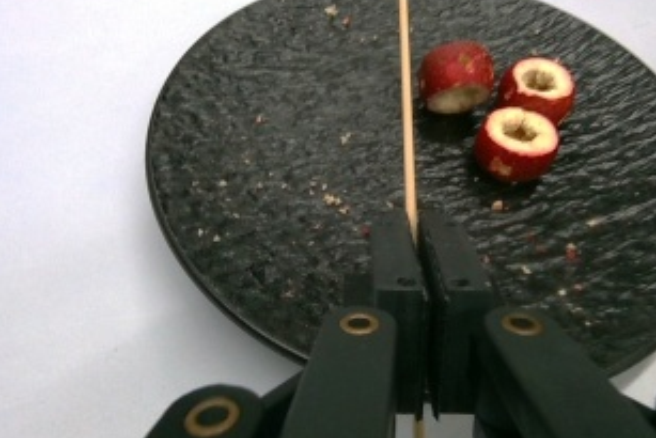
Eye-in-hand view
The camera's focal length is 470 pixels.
<question>Jaw opening for the fruit seen at x=458, y=65? Report lengths in mm.</question>
<answer>28 mm</answer>
<question>For this image, determine the depth of the fruit seen at x=458, y=65. Report lengths in mm.</question>
<answer>Close to 175 mm.</answer>
<question>Let me know the depth of the round black plate. Report lengths in mm.</question>
<answer>It's about 179 mm away.</answer>
